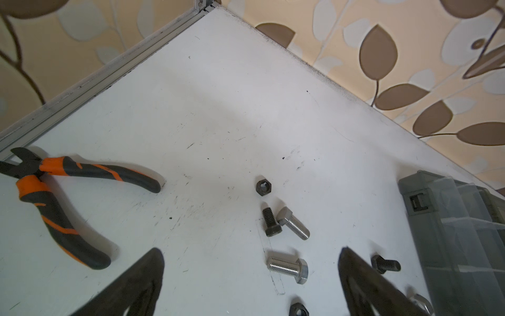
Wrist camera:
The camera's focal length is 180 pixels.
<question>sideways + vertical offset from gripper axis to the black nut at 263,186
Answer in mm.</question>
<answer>In the gripper's own frame, pointing the fingers straight at the black nut at 263,186 calls for a shift of 21 mm right and 70 mm down.</answer>
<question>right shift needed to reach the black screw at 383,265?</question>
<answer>Yes</answer>
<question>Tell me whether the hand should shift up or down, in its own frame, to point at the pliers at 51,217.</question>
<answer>For pointing at the pliers at 51,217, the required vertical shift in gripper coordinates is down.</answer>
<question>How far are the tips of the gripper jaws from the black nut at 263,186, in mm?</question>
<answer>Approximately 177 mm.</answer>
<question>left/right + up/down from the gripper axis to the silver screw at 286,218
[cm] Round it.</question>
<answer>It's 5 cm right and 9 cm down in the gripper's frame.</answer>
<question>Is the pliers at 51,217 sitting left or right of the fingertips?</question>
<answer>Pretty sure it's left.</answer>
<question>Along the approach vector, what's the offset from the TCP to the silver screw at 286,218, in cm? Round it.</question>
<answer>That'd be 12 cm.</answer>
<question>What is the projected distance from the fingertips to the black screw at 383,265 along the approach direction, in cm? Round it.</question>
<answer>Estimated 11 cm.</answer>
